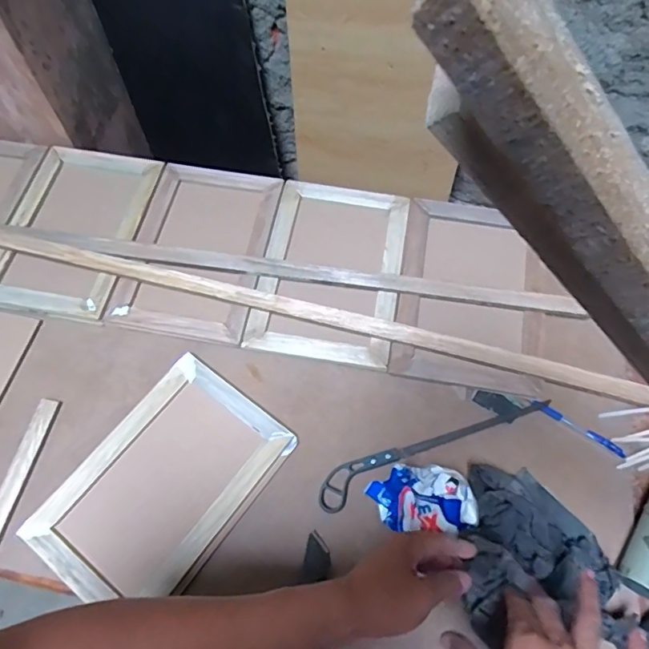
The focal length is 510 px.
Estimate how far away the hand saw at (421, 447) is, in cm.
66.2
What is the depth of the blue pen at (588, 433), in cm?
66.1
